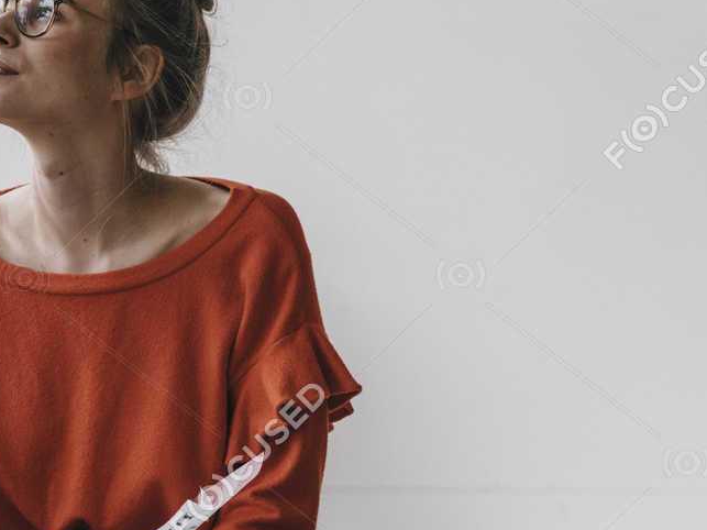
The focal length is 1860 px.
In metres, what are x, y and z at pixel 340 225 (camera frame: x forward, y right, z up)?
(3.57, -0.03, 0.07)

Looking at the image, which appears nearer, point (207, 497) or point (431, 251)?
point (207, 497)

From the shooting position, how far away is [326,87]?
11.8 ft

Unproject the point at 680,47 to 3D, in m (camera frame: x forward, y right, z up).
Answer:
(3.38, 0.59, 0.40)

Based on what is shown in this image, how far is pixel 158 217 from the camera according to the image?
1.75 metres

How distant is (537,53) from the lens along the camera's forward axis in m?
3.47

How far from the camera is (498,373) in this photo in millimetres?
3439

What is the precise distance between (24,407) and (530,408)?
6.02 feet

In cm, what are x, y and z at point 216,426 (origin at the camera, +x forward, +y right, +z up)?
(165, -12, -14)

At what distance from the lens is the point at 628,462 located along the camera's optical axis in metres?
3.34

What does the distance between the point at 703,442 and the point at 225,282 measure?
5.92ft

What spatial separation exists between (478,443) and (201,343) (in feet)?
6.02

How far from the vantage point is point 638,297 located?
337 centimetres

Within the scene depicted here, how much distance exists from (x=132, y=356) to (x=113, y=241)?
0.12 meters

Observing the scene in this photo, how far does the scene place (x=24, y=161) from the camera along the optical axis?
149 inches

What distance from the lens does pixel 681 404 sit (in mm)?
3330

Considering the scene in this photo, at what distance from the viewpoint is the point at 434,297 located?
350 cm

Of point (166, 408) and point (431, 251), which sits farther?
point (431, 251)

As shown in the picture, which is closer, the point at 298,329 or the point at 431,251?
the point at 298,329

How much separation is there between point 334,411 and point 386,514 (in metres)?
1.83

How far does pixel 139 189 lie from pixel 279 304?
19 centimetres
